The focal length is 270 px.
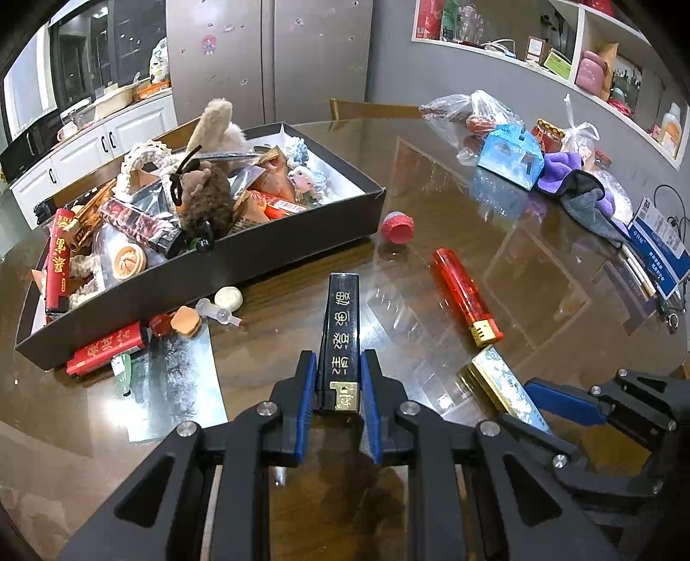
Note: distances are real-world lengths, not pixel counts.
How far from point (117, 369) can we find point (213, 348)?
7.0 cm

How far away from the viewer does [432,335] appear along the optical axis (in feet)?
0.524

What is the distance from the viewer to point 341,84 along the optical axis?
0.981m

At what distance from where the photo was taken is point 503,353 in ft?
0.499

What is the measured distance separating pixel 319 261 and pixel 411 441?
0.479 feet

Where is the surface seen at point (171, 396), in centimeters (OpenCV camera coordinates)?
(-9.7, 6.3, 12.3)

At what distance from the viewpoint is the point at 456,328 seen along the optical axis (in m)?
0.164

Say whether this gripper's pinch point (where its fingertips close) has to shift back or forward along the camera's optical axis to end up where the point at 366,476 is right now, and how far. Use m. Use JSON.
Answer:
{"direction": "back", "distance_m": 0.023}

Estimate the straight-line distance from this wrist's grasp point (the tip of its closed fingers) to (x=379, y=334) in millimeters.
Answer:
39

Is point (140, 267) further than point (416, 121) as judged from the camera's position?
No

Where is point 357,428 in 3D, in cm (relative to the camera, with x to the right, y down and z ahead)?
(1.0, 7.2, 12.4)

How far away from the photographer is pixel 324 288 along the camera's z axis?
17.8 centimetres

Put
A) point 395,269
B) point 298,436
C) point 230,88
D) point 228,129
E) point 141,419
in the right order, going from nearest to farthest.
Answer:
point 298,436 < point 141,419 < point 395,269 < point 228,129 < point 230,88

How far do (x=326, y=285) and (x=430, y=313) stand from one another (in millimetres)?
73

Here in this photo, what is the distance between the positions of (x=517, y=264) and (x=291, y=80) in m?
1.177

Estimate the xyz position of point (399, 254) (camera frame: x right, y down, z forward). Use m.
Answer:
(0.048, -0.027, 0.203)

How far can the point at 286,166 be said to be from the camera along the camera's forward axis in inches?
7.79

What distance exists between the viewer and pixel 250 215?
0.494ft

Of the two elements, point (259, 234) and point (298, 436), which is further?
point (259, 234)

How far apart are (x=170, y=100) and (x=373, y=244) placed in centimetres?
154.3

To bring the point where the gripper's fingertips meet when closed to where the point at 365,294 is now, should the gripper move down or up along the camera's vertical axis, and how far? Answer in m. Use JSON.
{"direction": "up", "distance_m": 0.031}

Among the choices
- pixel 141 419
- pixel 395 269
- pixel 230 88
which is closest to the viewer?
pixel 141 419

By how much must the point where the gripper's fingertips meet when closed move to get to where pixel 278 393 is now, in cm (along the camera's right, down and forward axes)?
(-2.2, 0.4, -4.0)

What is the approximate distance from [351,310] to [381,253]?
0.081 metres

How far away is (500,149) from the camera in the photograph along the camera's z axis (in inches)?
11.98

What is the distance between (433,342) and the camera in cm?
15.6
